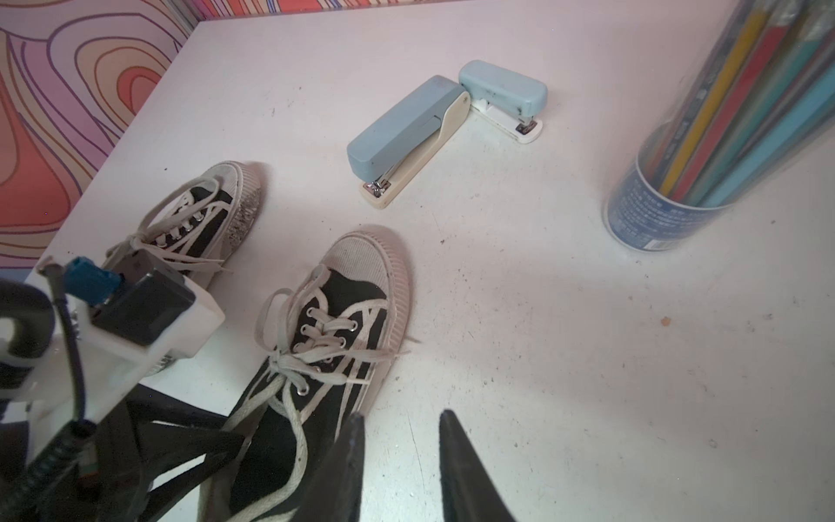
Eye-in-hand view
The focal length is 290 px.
Q1. Suppose wrapping paper unrolled sideways across the frame reached the shoe at pixel (320, 376) first and the white shoelace at pixel (146, 234) second. Which edge, left or right, did it start at?
A1. right

Q2. If each object's y is its pixel distance from the top edge of the image, which is farther from zero, the white shoelace at pixel (146, 234) or the shoe at pixel (320, 376)?
A2. the shoe

